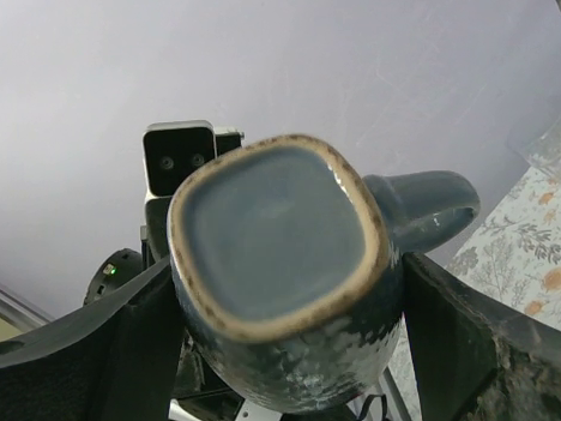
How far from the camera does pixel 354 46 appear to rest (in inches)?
26.69

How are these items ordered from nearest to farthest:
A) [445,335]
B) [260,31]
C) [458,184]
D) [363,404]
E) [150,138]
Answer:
[445,335] < [458,184] < [150,138] < [363,404] < [260,31]

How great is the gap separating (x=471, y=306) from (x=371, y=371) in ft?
0.140

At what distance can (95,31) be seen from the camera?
675mm

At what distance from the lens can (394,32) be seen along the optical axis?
2.209 ft

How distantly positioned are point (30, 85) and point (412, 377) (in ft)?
2.206

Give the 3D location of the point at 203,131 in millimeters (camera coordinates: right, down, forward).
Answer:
(-46, -47, 279)

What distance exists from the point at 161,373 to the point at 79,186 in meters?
0.679

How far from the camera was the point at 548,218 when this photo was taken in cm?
55.4

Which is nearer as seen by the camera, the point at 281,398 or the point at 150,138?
the point at 281,398

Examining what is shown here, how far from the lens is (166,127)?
275 mm

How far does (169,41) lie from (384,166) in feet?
1.200

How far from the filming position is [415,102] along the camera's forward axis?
2.277ft

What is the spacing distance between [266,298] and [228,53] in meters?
0.636

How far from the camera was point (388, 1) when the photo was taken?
26.14 inches

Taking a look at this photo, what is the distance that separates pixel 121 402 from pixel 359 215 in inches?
2.38

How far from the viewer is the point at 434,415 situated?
0.108 meters

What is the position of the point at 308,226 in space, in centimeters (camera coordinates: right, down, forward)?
(0.6, 0.3, 10.5)

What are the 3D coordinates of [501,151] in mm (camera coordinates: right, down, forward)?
(342, -91, 708)

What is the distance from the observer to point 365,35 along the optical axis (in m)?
0.674

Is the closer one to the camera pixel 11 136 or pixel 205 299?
pixel 205 299

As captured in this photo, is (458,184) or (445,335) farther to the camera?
(458,184)

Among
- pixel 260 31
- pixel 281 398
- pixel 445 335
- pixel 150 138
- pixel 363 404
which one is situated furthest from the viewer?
pixel 260 31
